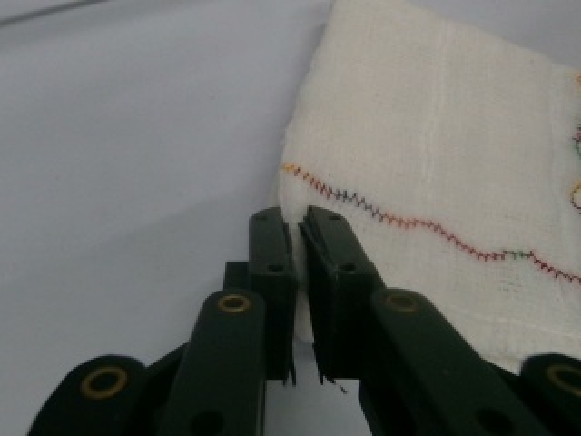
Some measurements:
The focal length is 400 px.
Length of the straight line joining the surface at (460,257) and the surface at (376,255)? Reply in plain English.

roughly 2.8 centimeters

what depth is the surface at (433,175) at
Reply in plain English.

Looks like 13.5 centimeters.

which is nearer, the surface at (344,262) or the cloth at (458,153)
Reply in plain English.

Pretty sure it's the surface at (344,262).

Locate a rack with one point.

I'd need a view that shows the rack, and this one doesn't.

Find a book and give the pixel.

This photo doesn't show any book.

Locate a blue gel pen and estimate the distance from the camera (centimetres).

I can't answer that: there isn't a blue gel pen in the photo.

